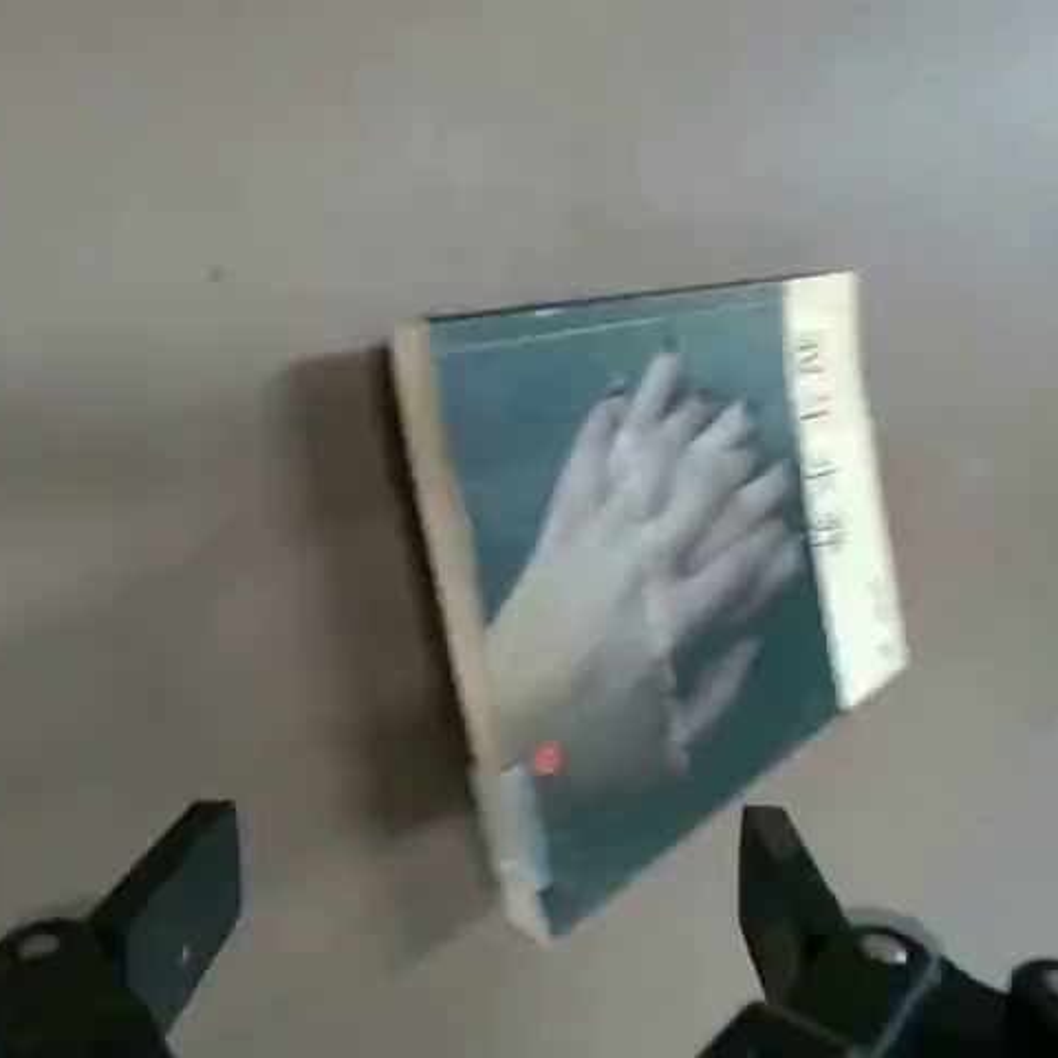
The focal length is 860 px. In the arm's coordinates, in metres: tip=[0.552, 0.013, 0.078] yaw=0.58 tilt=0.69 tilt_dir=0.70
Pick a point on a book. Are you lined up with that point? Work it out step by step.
Book: pixel (646, 468)
Going straight down, the gripper lands at: (313, 726)
Offset right in the picture ≈ 0.093 m
Offset up in the picture ≈ 0.067 m
Picture right, in the arm's axes = (cos(yaw), sin(yaw)) = (cos(0.58), sin(0.58)) = (0.836, 0.548)
Picture up, in the arm's axes = (-sin(yaw), cos(yaw)) = (-0.548, 0.836)
Move = offset right × picture right + offset up × picture up = 0.093 × (0.836, 0.548) + 0.067 × (-0.548, 0.836) = (0.041, 0.107) m
Target = tip + move = (0.552, 0.013) + (0.041, 0.107) = (0.593, 0.120) m
Length of the move = √(0.041² + 0.107²) = 0.115 m
Lined up (within 0.02 m)? 0.115 ≥ 0.02, so no
